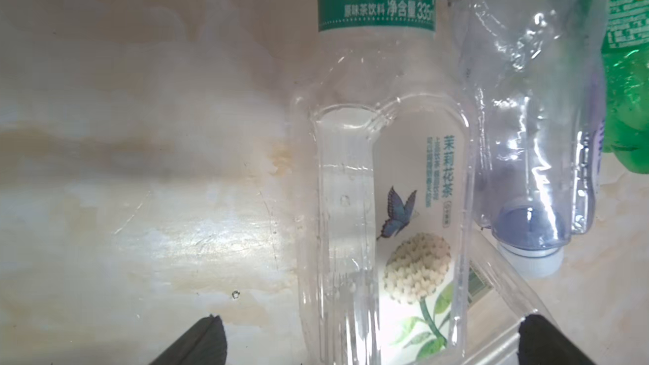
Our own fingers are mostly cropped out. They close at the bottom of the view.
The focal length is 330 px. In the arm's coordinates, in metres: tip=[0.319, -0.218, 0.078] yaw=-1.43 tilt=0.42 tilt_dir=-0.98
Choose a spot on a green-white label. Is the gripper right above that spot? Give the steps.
Green-white label: pixel (391, 226)
Spot straight below the gripper: (353, 313)
Gap right in the image ≈ 0.013 m
Gap up in the image ≈ 0.026 m
Image right, in the arm's axes = (cos(yaw), sin(yaw)) = (cos(-1.43), sin(-1.43)) = (0.140, -0.990)
Image up, in the arm's axes = (-sin(yaw), cos(yaw)) = (0.990, 0.140)
Move = gap right · image right + gap up · image up = 0.013 · (0.140, -0.990) + 0.026 · (0.990, 0.140) = (0.028, -0.009) m
Target = tip + move = (0.319, -0.218) + (0.028, -0.009) = (0.347, -0.227) m
Length of the move = √(0.028² + (-0.009)²) = 0.029 m
Lined up (within 0.02 m)? 0.029 ≥ 0.02, so no
